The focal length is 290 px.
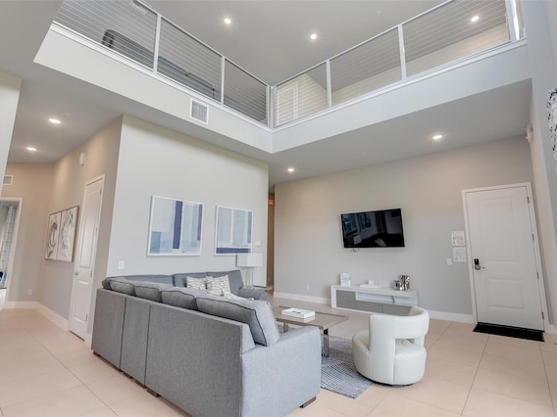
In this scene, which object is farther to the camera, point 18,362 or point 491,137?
point 491,137

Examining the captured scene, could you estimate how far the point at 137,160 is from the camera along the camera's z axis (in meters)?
4.36

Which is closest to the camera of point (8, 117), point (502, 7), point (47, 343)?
point (8, 117)

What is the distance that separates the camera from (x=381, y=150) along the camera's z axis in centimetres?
551

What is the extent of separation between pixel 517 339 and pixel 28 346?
270 inches

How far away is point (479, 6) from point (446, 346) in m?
5.66

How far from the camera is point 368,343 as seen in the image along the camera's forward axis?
3.01 m

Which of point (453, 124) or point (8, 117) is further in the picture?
point (453, 124)

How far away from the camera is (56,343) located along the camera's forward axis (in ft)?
13.6

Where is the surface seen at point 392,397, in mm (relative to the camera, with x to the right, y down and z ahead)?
(1031, 1707, 2554)

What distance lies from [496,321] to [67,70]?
7168 millimetres

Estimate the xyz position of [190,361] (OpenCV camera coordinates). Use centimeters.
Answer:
(-68, 120, 228)

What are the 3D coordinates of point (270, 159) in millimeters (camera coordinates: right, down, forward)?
(-168, -1054, 6136)

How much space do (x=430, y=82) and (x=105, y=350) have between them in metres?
5.37

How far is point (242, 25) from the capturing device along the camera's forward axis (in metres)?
5.41

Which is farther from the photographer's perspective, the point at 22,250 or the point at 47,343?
the point at 22,250

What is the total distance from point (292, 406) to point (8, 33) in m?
4.12

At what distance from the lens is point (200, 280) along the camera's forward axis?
4456 mm

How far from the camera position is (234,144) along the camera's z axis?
5.30m

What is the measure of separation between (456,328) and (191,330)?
4481mm

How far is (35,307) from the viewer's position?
6343 mm

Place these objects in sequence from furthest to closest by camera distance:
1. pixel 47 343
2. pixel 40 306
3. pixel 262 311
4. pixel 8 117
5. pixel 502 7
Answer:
pixel 40 306 → pixel 502 7 → pixel 47 343 → pixel 8 117 → pixel 262 311

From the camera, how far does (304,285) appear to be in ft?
23.9
